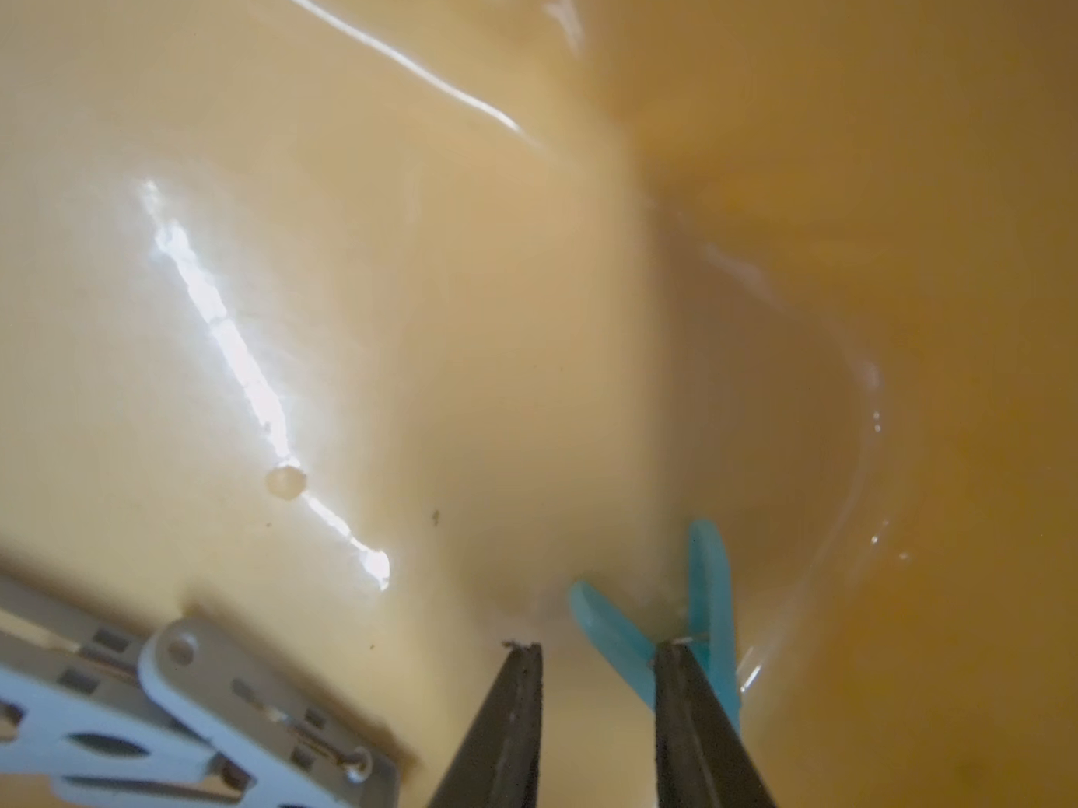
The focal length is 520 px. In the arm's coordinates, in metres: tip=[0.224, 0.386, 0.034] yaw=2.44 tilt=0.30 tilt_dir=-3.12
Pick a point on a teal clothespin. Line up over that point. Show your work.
Teal clothespin: at (707, 601)
Spot straight below the gripper: (592, 623)
Error right in the image ≈ 0.025 m
Error up in the image ≈ 0.001 m
Image right, in the arm's axes = (cos(yaw), sin(yaw)) = (cos(2.44), sin(2.44)) = (-0.764, 0.645)
Image up, in the arm's axes = (-sin(yaw), cos(yaw)) = (-0.645, -0.764)
Move = error right × image right + error up × image up = 0.025 × (-0.764, 0.645) + 0.001 × (-0.645, -0.764) = (-0.020, 0.015) m
Target = tip + move = (0.224, 0.386) + (-0.020, 0.015) = (0.204, 0.401) m
Distance to move = √((-0.020)² + 0.015²) = 0.025 m
Lined up before moving (within 0.02 m)? 0.025 ≥ 0.02, so no
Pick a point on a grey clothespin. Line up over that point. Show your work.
Grey clothespin: at (117, 714)
Spot straight below the gripper: (592, 623)
Error right in the image ≈ -0.079 m
Error up in the image ≈ 0.002 m
Image right, in the arm's axes = (cos(yaw), sin(yaw)) = (cos(2.44), sin(2.44)) = (-0.764, 0.645)
Image up, in the arm's axes = (-sin(yaw), cos(yaw)) = (-0.645, -0.764)
Move = error right × image right + error up × image up = -0.079 × (-0.764, 0.645) + 0.002 × (-0.645, -0.764) = (0.059, -0.052) m
Target = tip + move = (0.224, 0.386) + (0.059, -0.052) = (0.283, 0.334) m
Distance to move = √(0.059² + (-0.052)²) = 0.079 m
Lined up before moving (within 0.02 m)? 0.079 ≥ 0.02, so no
